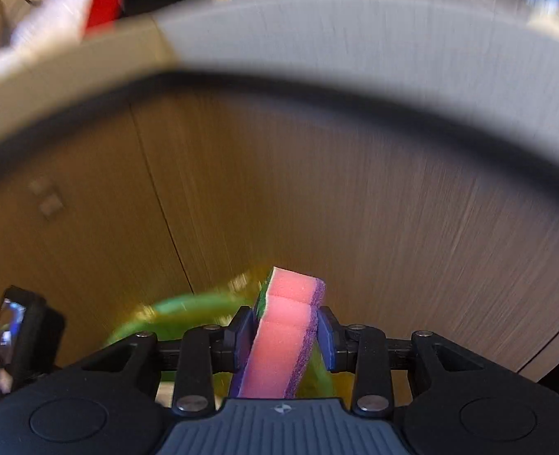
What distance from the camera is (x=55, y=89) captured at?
185 millimetres

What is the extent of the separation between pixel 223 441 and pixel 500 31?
6.10 inches

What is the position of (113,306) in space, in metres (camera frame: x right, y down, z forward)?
(-0.210, 0.097, 0.338)

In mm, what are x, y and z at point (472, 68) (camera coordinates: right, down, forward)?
(83, -70, 100)

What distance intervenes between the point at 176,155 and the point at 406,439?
32.3 centimetres

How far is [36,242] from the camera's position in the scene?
0.233 meters

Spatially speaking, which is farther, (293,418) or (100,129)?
(100,129)

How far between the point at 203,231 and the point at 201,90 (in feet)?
0.611

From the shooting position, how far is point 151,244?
344 mm

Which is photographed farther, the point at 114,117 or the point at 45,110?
the point at 114,117

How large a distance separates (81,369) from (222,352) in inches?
1.74

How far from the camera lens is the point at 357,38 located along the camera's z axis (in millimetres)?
127

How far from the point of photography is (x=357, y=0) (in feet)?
0.366

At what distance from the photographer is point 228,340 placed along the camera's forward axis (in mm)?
95

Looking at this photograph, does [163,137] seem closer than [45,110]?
No

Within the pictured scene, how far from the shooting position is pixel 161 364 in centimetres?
8.3

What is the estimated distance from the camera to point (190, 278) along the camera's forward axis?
16.26 inches

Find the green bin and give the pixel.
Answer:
[181,312]
